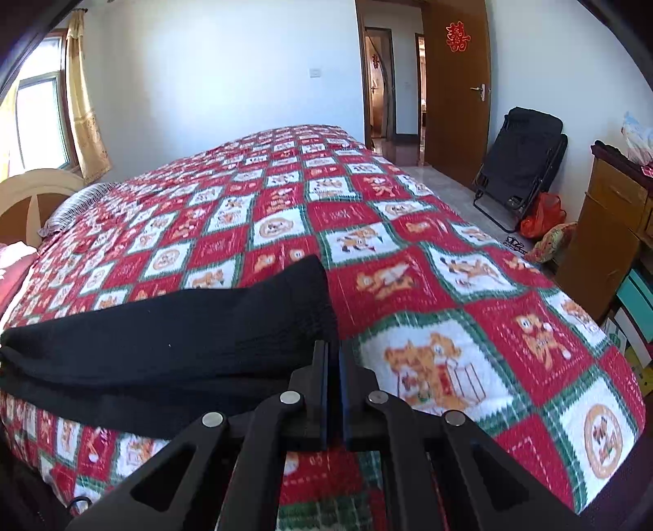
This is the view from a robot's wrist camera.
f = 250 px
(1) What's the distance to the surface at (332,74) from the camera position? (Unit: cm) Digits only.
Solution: 169.0
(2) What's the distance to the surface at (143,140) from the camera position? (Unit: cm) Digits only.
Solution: 163.6
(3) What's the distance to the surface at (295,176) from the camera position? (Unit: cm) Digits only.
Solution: 55.0
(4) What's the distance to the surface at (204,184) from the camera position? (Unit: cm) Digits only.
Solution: 59.6
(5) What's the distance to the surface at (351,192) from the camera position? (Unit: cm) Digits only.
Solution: 44.7
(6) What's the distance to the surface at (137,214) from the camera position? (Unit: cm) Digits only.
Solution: 54.5
